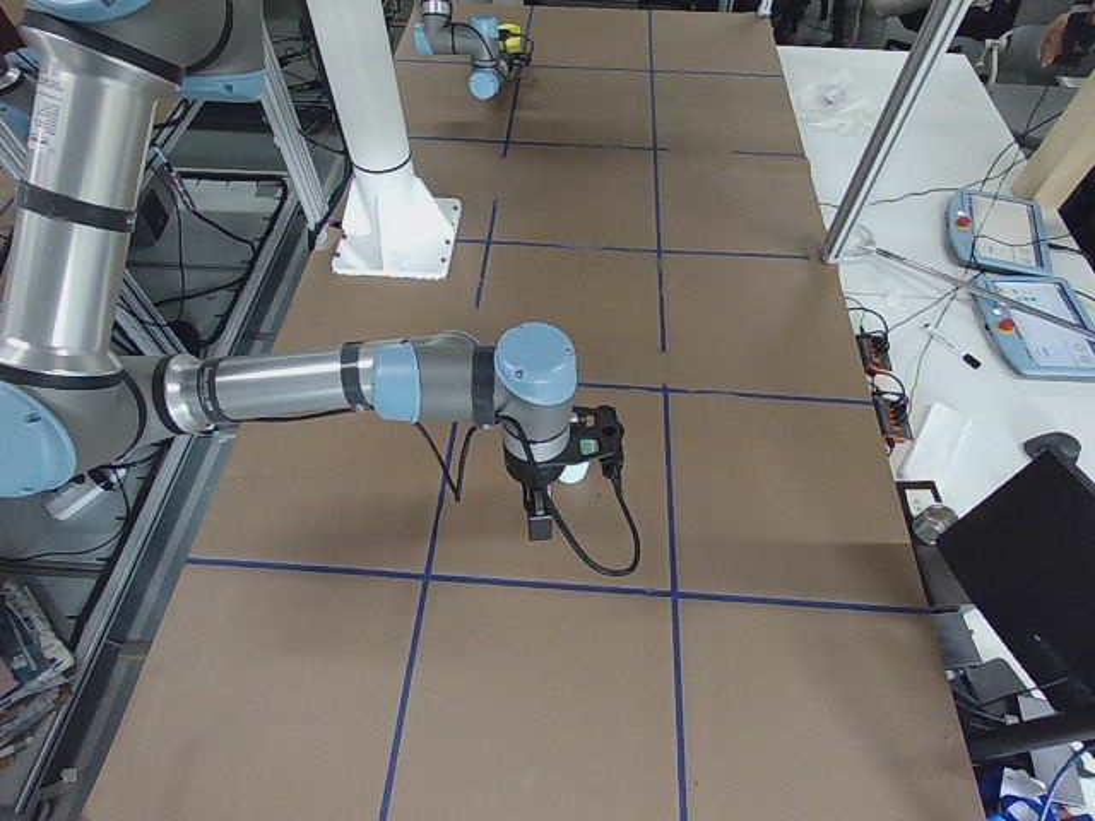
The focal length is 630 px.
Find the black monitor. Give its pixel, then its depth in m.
(1029, 553), 0.822 m
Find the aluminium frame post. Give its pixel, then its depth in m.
(940, 29), 1.016 m
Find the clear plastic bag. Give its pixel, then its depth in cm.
(830, 105), 196.2 cm
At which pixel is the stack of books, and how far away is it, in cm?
(35, 662), 152.5 cm
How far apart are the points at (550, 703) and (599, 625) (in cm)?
13.6
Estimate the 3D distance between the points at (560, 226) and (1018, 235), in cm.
130.9
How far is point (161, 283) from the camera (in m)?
2.428
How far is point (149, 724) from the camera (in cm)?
90.2
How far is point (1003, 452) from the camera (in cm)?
127.5
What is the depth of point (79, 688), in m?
1.623
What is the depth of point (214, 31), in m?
0.601
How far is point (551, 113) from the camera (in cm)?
180.5
